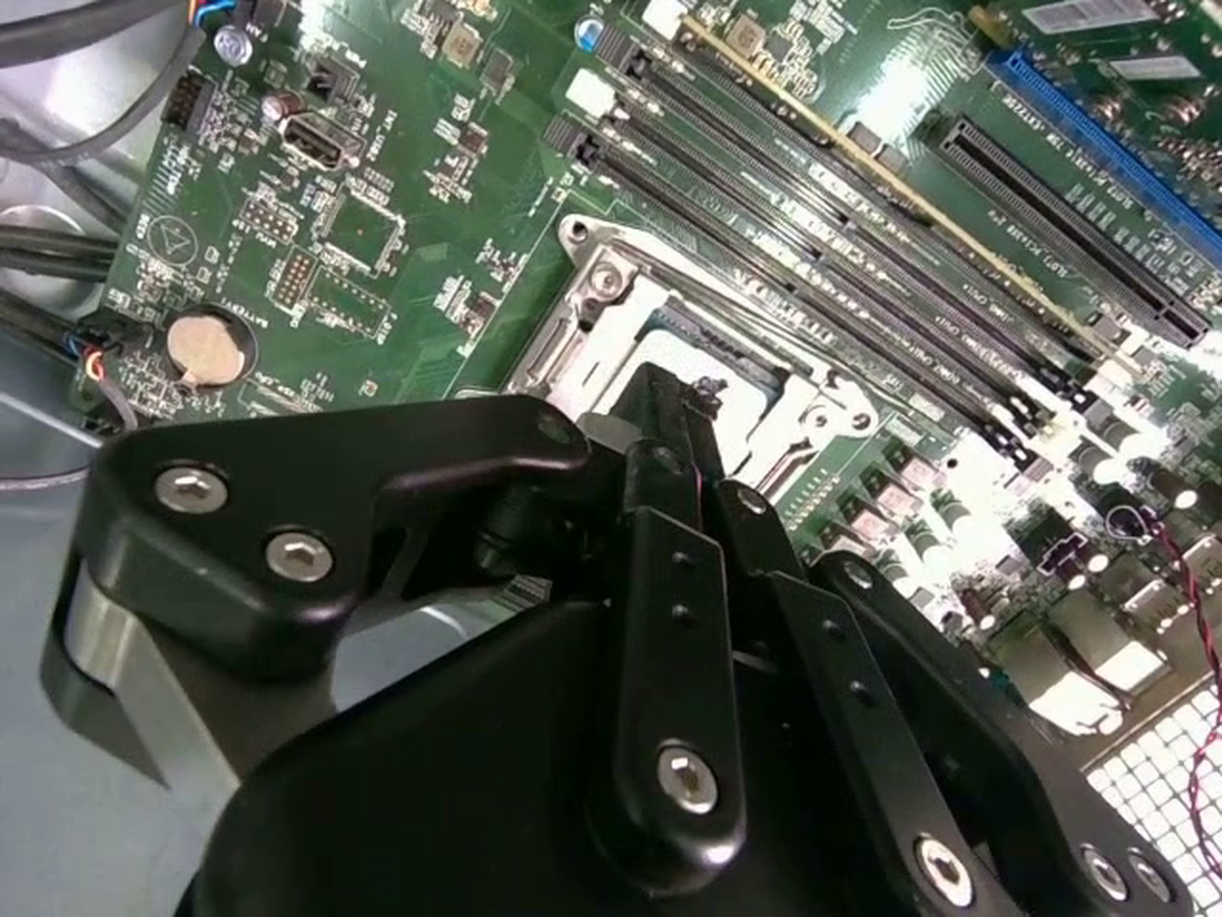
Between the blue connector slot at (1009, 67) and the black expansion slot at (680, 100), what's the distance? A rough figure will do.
0.07 m
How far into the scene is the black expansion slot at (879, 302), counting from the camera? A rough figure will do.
0.19 m
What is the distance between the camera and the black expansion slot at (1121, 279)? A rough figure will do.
0.19 m
